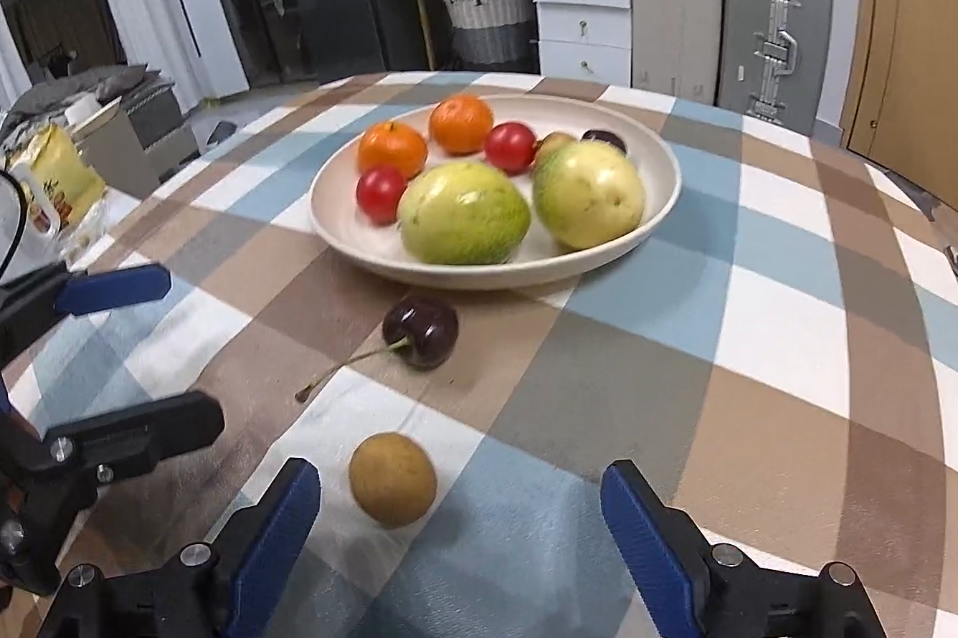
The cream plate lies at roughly 9.7 inches from the camera.
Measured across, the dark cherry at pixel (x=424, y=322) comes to 1.2 inches.
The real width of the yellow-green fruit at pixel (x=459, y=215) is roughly 2.2 inches.
